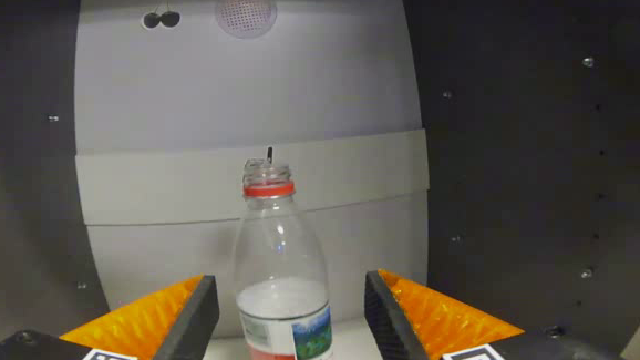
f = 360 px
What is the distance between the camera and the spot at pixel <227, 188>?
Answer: Roughly 322 mm.
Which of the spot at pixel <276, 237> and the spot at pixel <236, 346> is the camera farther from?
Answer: The spot at pixel <236, 346>.
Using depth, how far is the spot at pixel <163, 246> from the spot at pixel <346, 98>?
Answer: Roughly 248 mm.
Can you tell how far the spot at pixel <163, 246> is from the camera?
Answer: Roughly 316 mm.
